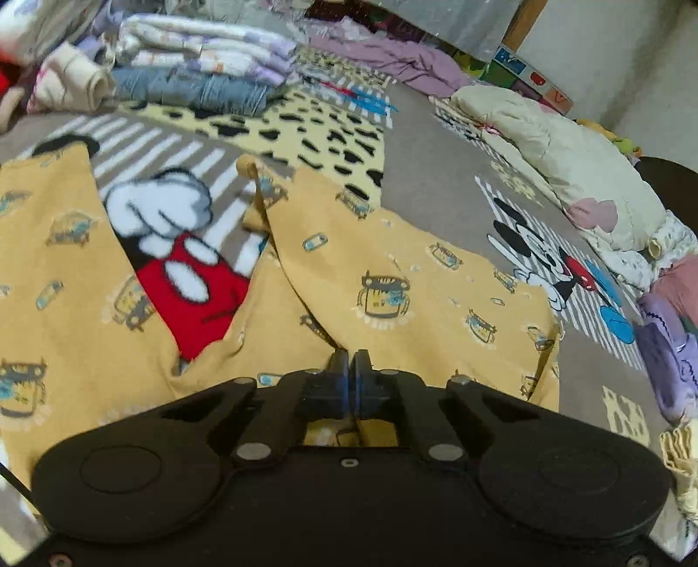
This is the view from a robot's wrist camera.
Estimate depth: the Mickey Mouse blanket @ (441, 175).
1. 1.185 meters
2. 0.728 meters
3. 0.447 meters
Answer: 3
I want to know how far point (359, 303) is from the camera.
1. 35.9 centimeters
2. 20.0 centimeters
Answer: 2
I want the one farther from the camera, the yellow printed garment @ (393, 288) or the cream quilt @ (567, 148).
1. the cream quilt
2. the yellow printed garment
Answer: 1
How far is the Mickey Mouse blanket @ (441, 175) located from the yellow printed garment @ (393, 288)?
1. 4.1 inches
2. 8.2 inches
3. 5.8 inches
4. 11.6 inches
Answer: 4
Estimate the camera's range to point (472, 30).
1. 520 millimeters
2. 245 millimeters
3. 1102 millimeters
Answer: 3
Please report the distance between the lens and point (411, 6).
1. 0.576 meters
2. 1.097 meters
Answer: 2
